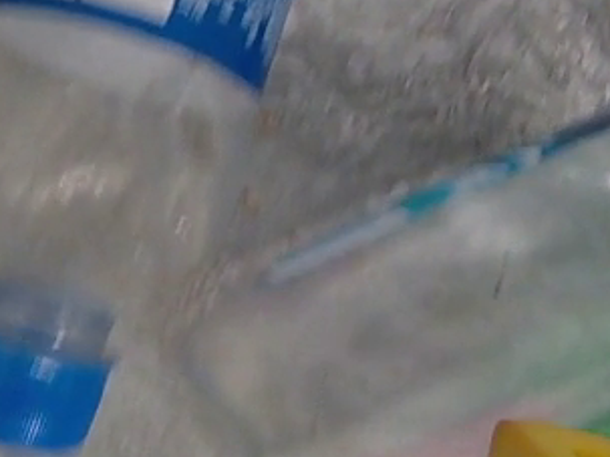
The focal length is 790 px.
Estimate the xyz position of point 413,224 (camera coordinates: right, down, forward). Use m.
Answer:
(0.019, -0.001, 0.148)

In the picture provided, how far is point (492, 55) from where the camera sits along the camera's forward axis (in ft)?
0.681

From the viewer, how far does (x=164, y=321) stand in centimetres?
17.9

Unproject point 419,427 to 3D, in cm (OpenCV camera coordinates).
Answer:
(1.9, 3.4, 14.3)

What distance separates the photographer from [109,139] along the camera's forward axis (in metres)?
0.126

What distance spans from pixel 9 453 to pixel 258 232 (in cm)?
7.4

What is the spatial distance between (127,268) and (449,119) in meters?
0.100

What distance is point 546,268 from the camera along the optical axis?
15.3 centimetres

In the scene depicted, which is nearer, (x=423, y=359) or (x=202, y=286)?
(x=423, y=359)

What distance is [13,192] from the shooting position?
13.6 cm

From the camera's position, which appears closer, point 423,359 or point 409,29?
point 423,359

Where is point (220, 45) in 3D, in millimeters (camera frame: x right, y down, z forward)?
(-14, -30, 129)

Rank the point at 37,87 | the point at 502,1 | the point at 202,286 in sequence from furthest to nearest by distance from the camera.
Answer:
the point at 502,1 > the point at 202,286 > the point at 37,87

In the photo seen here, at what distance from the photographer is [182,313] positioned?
0.180 m

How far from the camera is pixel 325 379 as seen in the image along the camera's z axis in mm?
141

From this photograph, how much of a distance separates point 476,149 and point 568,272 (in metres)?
0.058

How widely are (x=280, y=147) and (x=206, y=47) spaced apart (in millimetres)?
63

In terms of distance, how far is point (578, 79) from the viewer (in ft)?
0.706

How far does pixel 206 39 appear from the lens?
4.99 inches

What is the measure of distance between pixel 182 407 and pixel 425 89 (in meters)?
0.097

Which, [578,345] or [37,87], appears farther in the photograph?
[578,345]

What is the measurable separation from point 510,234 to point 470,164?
55 millimetres

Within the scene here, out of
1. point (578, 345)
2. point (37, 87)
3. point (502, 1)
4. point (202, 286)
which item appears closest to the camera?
point (37, 87)
